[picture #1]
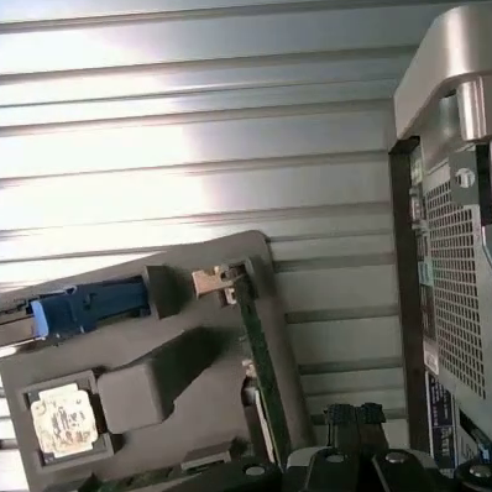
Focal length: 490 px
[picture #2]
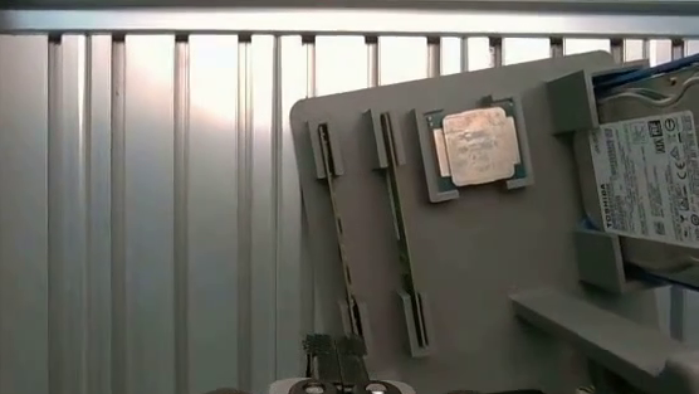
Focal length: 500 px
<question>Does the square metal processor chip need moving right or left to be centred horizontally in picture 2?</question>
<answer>left</answer>
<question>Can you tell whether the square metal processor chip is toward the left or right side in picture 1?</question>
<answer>left</answer>
